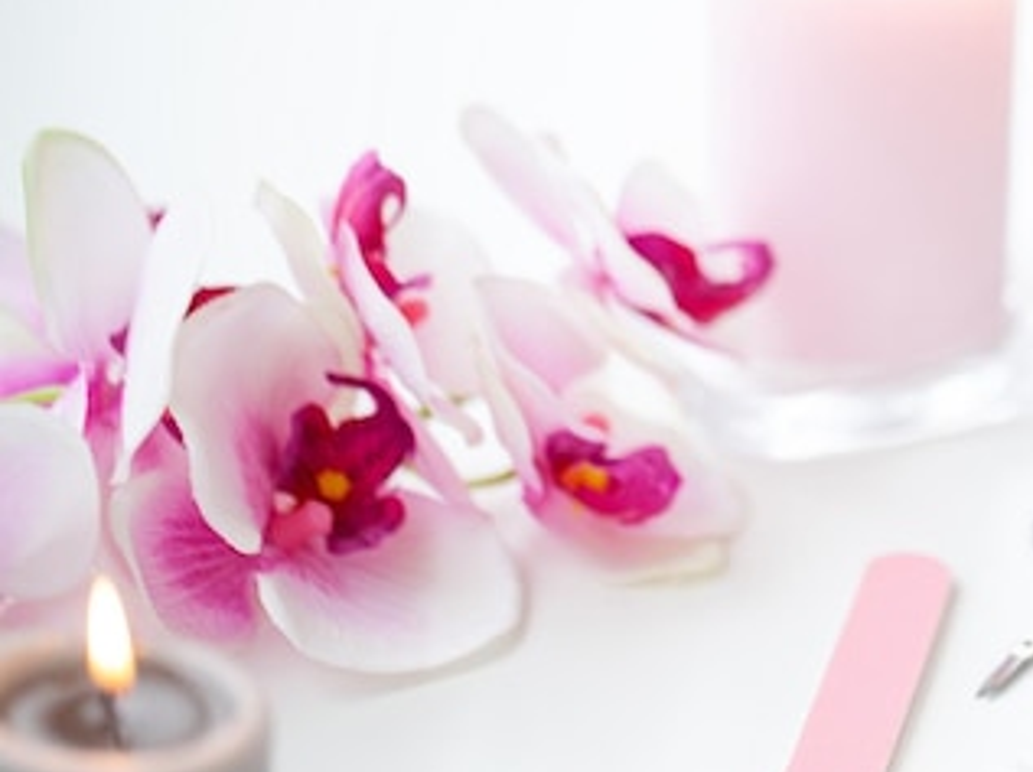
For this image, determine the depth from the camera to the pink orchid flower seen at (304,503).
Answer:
Approximately 103.9 centimetres.
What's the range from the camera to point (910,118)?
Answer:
Approximately 110.7 centimetres.
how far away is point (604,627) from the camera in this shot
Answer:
Approximately 105.2 centimetres.
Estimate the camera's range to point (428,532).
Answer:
Approximately 105.7 centimetres.
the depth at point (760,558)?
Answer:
Approximately 107.7 centimetres.
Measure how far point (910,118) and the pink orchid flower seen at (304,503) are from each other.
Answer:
Approximately 15.6 centimetres.
